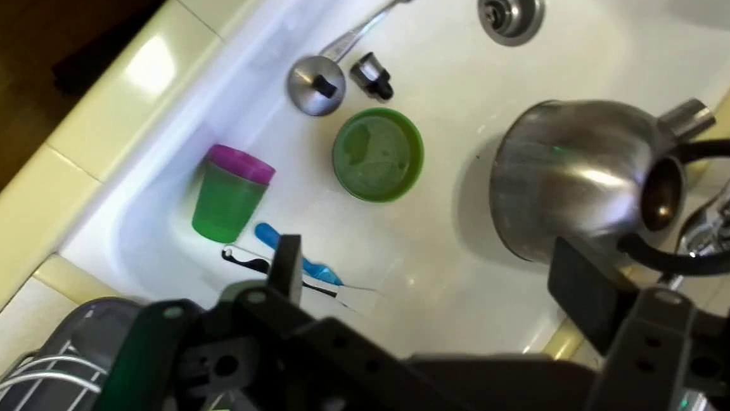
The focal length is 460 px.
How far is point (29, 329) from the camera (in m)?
0.39
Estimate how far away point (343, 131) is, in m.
0.58
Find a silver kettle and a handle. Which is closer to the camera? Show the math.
Silver kettle: pixel (589, 176), depth ≈ 43.6 cm
Handle: pixel (721, 263), depth ≈ 36.4 cm
Comparison: 36.4 < 43.6
Closer to the camera: handle
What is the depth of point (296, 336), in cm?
9.3
